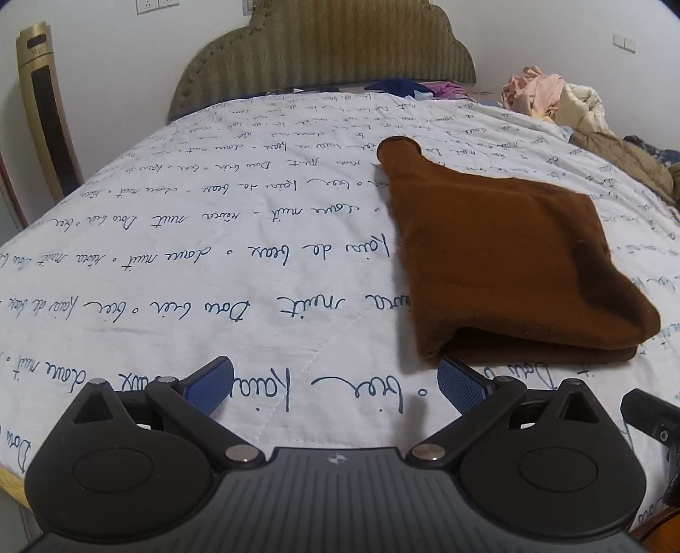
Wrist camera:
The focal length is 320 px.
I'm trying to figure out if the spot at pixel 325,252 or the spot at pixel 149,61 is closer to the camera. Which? I'd say the spot at pixel 325,252.
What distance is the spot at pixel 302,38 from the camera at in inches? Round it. Estimated at 43 inches.
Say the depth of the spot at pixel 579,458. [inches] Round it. Depth: 2 inches.
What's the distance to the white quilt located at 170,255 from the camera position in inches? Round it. Approximately 10 inches.
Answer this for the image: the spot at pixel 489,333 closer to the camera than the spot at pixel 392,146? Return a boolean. true
